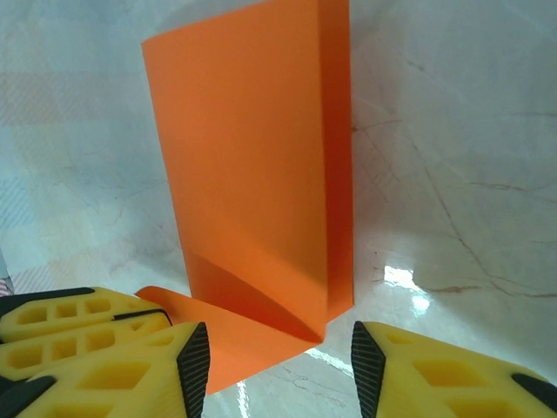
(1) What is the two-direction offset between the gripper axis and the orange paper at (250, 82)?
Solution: 9 mm left, 61 mm up.
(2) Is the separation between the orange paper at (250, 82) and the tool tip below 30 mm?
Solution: No.
